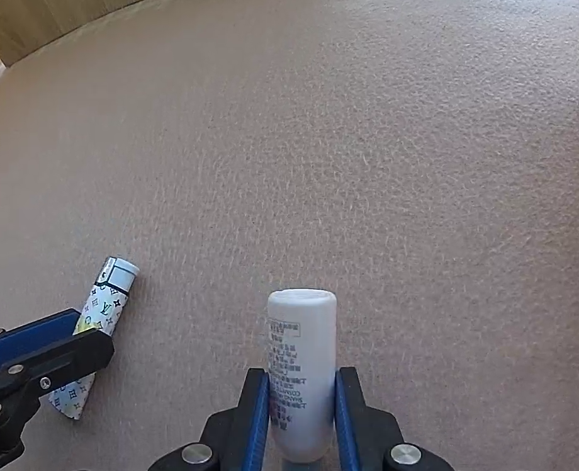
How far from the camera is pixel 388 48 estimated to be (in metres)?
0.214

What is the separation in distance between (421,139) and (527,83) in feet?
0.259

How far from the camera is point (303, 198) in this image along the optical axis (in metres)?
0.178

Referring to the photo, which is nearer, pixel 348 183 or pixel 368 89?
pixel 348 183

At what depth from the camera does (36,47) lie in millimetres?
453

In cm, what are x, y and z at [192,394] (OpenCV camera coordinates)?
(-4.2, 6.6, 15.1)

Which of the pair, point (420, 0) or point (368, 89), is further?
point (420, 0)

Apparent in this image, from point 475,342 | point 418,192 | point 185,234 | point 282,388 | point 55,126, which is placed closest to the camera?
point 282,388

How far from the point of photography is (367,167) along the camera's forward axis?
177 mm

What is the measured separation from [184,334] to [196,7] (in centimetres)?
30.9

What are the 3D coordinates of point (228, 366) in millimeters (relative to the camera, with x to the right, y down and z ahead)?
(-26, 53, 152)

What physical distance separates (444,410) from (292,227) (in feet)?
0.327

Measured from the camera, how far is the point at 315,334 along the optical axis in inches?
3.90

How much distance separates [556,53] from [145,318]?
0.920 feet

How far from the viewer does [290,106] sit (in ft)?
0.689

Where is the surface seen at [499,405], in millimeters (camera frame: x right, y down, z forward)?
(76, 59, 115)

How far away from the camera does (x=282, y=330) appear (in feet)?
0.329

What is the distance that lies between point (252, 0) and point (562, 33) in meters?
0.244

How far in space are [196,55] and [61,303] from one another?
20.0 cm

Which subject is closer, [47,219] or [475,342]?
[475,342]

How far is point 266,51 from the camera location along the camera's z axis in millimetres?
244

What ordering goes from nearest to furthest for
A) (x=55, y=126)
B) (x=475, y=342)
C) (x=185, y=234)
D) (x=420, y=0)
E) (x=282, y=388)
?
(x=282, y=388) → (x=475, y=342) → (x=185, y=234) → (x=420, y=0) → (x=55, y=126)

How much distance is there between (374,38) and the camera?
0.727ft
